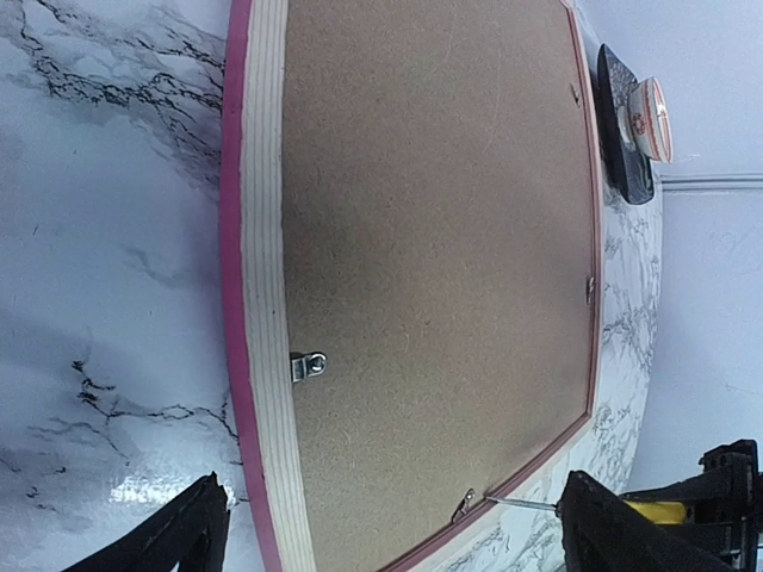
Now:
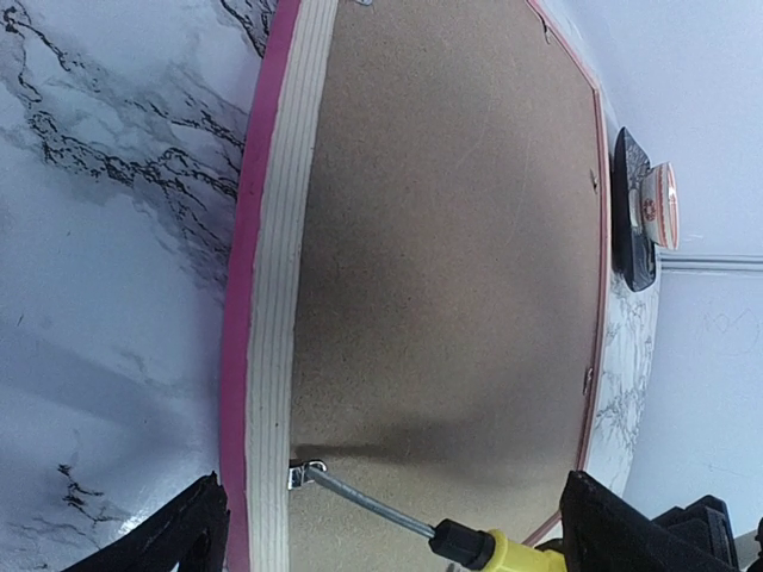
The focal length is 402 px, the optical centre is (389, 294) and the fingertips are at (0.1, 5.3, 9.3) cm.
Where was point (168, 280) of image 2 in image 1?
[165, 183]
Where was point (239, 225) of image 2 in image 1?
[225, 137]
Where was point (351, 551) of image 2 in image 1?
[361, 449]
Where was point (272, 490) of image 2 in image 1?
[275, 377]
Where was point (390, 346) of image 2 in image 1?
[377, 242]
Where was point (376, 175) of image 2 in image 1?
[346, 90]
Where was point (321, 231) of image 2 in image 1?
[299, 140]
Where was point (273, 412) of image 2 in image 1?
[269, 300]
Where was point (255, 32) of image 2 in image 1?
out of view
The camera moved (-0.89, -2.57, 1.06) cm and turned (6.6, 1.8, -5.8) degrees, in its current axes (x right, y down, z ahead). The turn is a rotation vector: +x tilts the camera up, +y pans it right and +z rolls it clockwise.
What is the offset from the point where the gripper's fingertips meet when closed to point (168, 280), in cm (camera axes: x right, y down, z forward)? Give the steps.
Same point in image 1: (165, 183)
Lens distortion: too large to triangulate
Depth: about 10.2 cm
Right of the camera: about -6.2 cm
Down from the camera: about -0.4 cm
Offset = (right, down, depth) - fingertips = (-6.2, -0.4, 10.2) - (0.1, 5.3, 9.3) = (-6.3, -5.7, 0.9) cm
Between the fingers? no
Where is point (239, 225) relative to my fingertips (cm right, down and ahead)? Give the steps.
Same point in image 1: (225, 137)
Lens distortion: too large to triangulate
Depth: about 11.2 cm
Right of the camera: about -4.4 cm
Down from the camera: about -2.0 cm
Offset = (right, down, depth) - fingertips = (-4.4, -2.0, 11.2) - (0.1, 5.3, 9.3) = (-4.5, -7.3, 1.9) cm
Between the fingers? no
